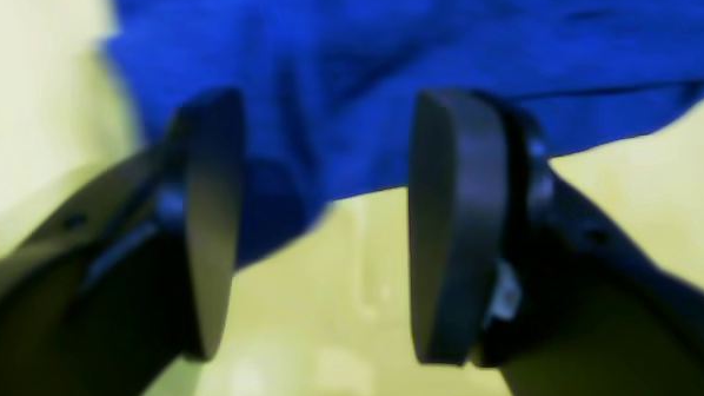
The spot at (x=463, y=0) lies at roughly 19.7 cm from the camera.
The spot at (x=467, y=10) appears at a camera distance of 19.8 cm.
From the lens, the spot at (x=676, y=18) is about 24.0 cm away.
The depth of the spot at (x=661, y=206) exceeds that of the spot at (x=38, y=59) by 10.9 cm.
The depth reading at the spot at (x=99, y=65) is 15.4 cm.
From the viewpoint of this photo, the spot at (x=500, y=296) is 9.2 cm away.
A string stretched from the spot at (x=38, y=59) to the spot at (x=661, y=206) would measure 22.8 cm.
